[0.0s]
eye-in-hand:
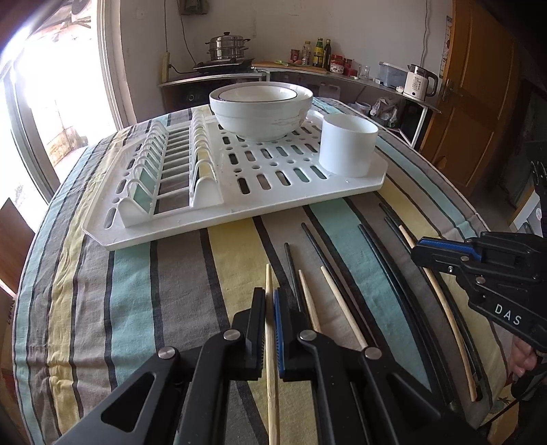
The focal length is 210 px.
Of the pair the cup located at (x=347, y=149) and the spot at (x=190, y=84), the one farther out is the spot at (x=190, y=84).
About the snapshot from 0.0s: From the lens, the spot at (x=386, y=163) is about 0.246 m away.
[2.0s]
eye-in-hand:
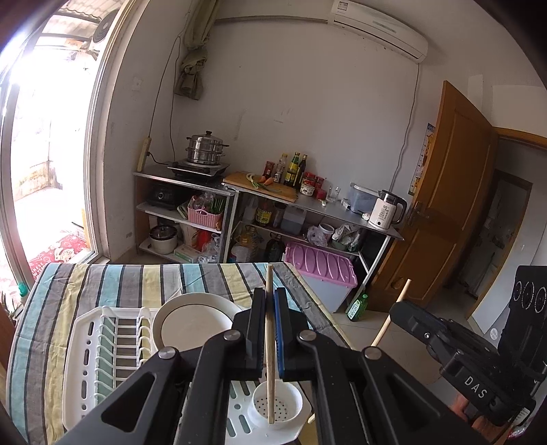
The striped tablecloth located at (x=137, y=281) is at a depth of 0.407 m.
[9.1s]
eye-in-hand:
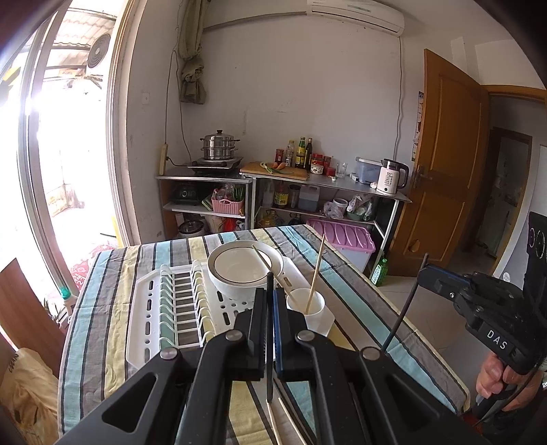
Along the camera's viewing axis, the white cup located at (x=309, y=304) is 0.366 m out.
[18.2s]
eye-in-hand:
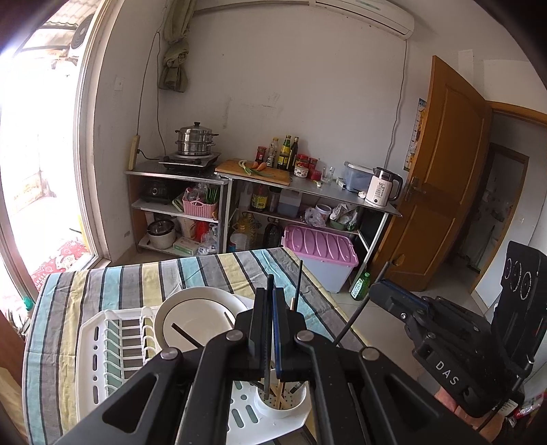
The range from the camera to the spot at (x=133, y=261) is 1.361 m.
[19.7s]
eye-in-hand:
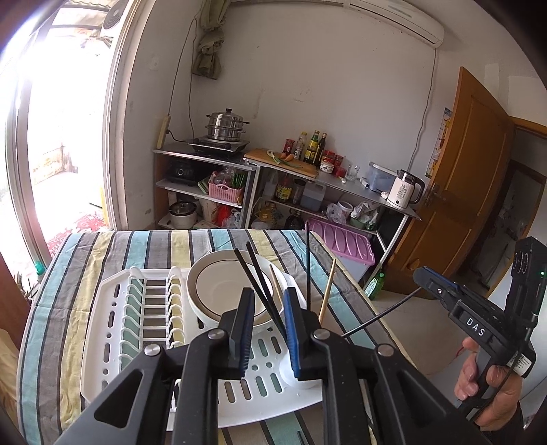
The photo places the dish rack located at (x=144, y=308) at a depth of 0.298 m.
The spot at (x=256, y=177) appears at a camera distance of 1.222 m.
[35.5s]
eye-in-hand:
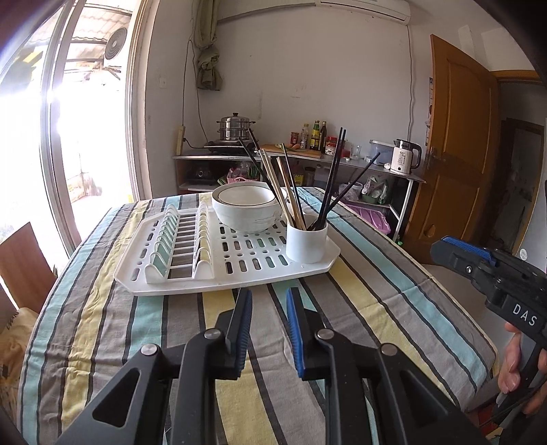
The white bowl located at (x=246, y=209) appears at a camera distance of 0.362 m.
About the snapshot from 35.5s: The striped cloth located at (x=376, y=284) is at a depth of 0.321 m.
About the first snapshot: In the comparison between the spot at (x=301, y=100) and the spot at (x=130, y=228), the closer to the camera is the spot at (x=130, y=228).
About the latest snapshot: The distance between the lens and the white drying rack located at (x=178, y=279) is 0.290 m.
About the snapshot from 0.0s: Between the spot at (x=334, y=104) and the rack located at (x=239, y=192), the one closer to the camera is the rack located at (x=239, y=192).
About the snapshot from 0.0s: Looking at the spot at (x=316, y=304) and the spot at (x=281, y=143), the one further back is the spot at (x=281, y=143).
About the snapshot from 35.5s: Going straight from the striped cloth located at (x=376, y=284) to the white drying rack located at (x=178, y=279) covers 0.321 m.
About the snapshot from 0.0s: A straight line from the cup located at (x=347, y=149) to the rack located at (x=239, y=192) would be 0.127 m long.
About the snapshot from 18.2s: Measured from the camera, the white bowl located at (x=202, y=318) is 0.316 m away.
